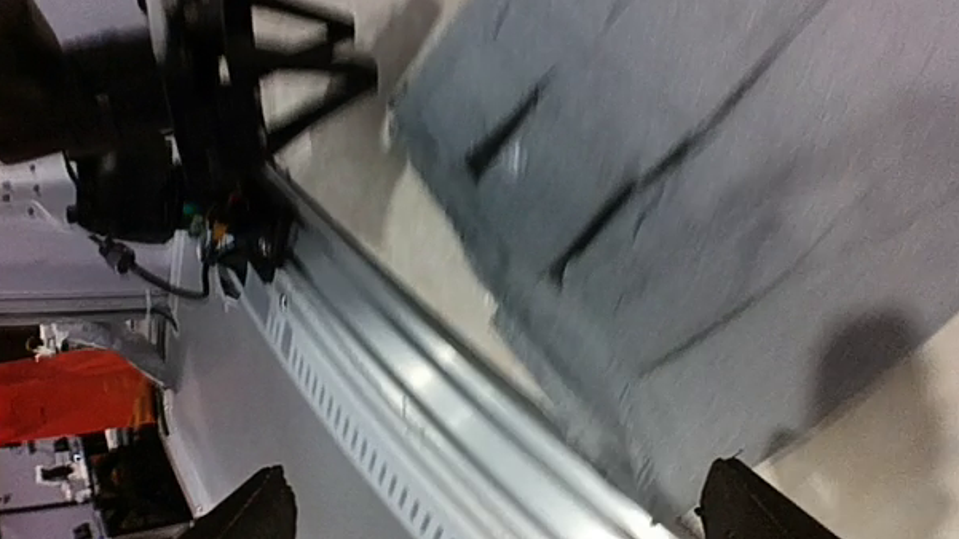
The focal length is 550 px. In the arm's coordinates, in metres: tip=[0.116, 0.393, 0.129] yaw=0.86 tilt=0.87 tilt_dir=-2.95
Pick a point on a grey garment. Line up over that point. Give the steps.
Grey garment: at (701, 128)
Where the gripper would land: (719, 379)
Offset right in the image ≈ -0.002 m
Offset up in the image ≈ 0.089 m
Image right, in the arm's axes = (cos(yaw), sin(yaw)) = (cos(0.86), sin(0.86)) = (0.652, 0.758)
Image up, in the arm's axes = (-sin(yaw), cos(yaw)) = (-0.758, 0.652)
Move = offset right × image right + offset up × image up = -0.002 × (0.652, 0.758) + 0.089 × (-0.758, 0.652) = (-0.069, 0.057) m
Goal = tip + move = (0.116, 0.393) + (-0.069, 0.057) = (0.047, 0.450) m
Distance to move = √((-0.069)² + 0.057²) = 0.089 m
Lined up to begin with (within 0.02 m)? 0.089 ≥ 0.02, so no
